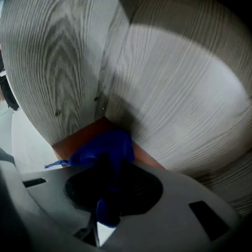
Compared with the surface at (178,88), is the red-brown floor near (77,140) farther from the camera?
yes
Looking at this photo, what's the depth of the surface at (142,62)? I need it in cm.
8.0 cm
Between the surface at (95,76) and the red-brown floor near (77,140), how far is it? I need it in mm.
108 mm
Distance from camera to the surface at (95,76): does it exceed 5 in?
no
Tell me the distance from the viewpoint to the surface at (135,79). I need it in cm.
9.7 cm
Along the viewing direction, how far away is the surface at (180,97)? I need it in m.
0.078 m
